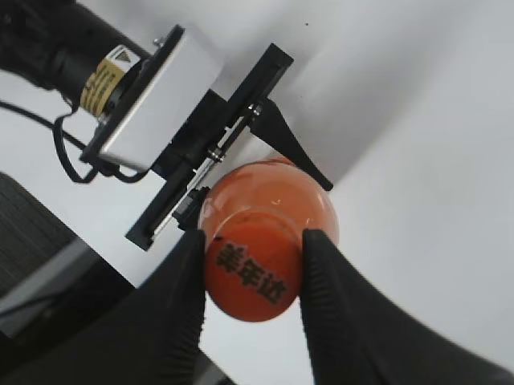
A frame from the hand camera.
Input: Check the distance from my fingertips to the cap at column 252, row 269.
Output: Close to 1.3 cm.
